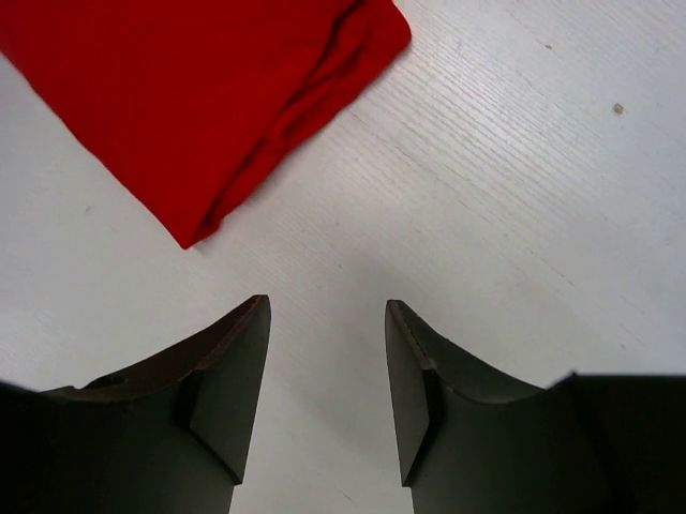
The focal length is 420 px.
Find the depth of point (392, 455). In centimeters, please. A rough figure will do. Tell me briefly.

Roughly 31 centimeters from the viewpoint.

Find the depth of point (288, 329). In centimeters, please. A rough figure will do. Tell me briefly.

Roughly 31 centimeters from the viewpoint.

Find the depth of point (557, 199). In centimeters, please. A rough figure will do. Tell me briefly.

Roughly 26 centimeters from the viewpoint.

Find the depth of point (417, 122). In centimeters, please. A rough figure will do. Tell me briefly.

Roughly 27 centimeters from the viewpoint.

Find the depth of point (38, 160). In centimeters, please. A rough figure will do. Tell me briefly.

Roughly 33 centimeters from the viewpoint.

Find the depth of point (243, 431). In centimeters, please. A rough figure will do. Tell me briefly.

Roughly 12 centimeters from the viewpoint.

